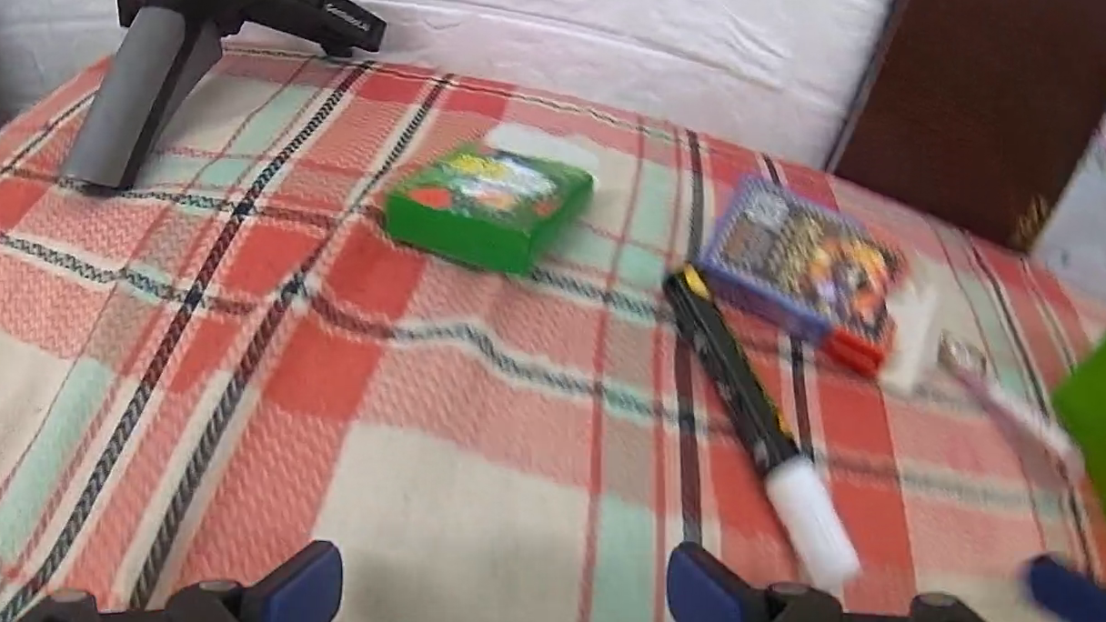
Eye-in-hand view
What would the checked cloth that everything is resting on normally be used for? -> It would normally be used to cover and protect a surface such as a table.
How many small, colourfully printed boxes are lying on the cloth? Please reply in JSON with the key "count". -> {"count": 2}
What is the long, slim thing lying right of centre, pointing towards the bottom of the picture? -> It looks like a black marker pen with yellow markings and a white end.
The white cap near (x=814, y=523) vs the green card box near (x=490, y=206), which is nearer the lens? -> The white cap
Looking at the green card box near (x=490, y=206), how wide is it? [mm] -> ~70 millimeters
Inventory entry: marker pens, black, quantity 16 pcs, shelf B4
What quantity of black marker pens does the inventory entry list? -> 16 pcs
